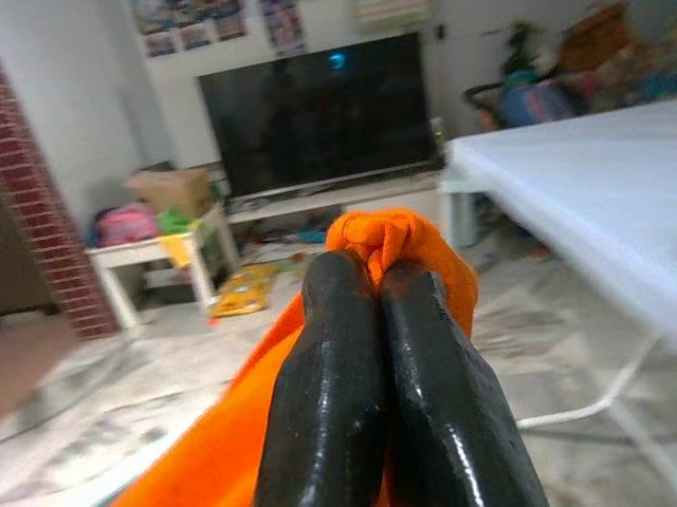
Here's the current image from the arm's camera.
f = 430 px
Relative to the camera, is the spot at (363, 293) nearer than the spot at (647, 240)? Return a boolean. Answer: true
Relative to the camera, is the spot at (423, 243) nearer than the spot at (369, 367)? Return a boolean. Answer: false
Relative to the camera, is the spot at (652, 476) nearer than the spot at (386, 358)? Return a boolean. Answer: false
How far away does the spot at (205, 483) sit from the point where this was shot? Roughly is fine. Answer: around 4 in
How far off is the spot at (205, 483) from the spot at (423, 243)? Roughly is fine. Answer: around 3 in
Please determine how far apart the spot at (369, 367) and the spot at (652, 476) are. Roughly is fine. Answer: around 44 in
